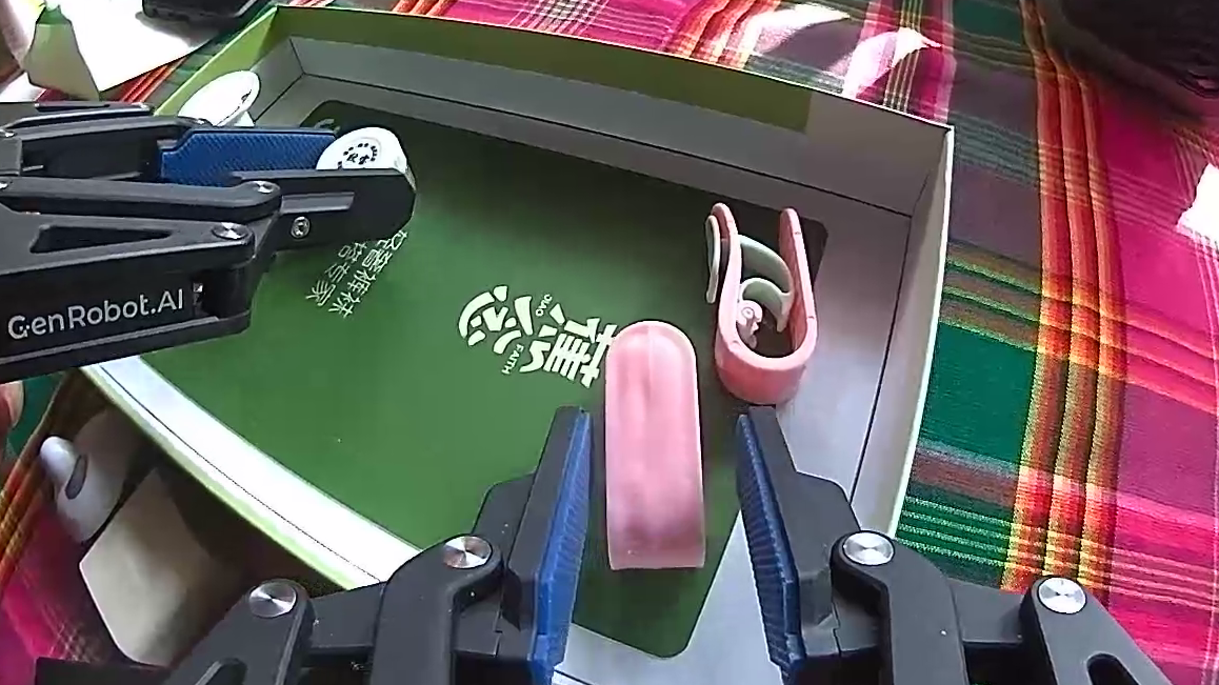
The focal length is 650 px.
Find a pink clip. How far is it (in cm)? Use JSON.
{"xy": [776, 287], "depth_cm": 14.7}
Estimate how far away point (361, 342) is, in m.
0.157
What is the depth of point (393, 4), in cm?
26.1
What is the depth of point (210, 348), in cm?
15.4
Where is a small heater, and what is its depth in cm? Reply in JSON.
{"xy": [1191, 32], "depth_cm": 19.0}
